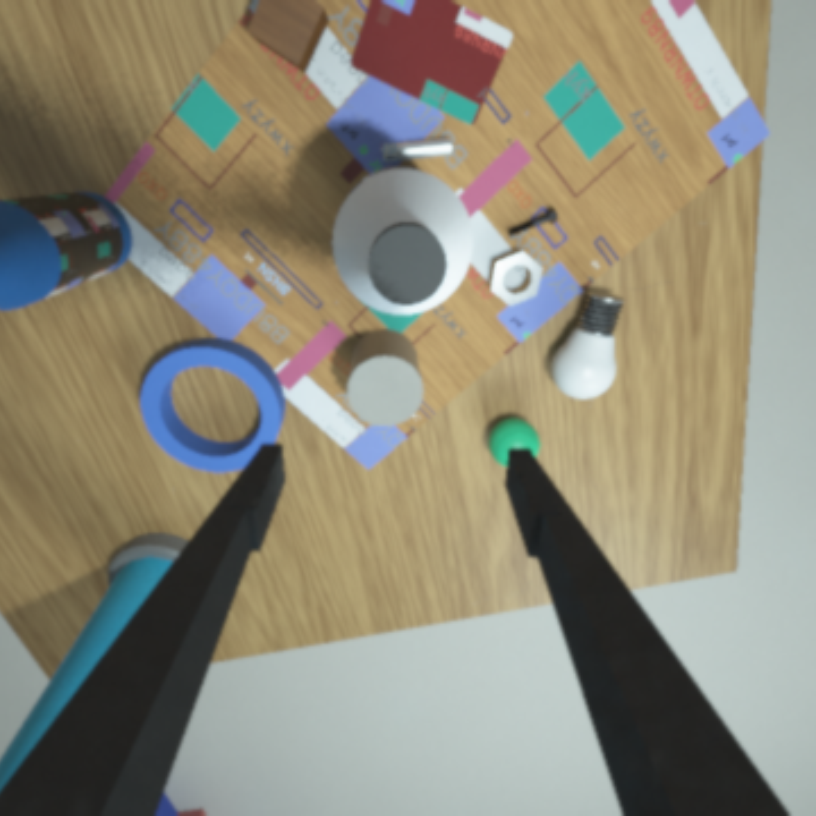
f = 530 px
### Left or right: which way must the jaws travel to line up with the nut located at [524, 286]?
Right for the nut located at [524, 286].

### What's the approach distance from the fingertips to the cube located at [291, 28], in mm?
226 millimeters more.

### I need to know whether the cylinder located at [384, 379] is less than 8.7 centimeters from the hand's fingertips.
No.

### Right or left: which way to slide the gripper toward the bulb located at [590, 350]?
Confirmed: right.

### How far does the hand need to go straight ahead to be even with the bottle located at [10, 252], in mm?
Estimated 135 millimeters.

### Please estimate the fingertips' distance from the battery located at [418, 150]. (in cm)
roughly 26.4 centimeters

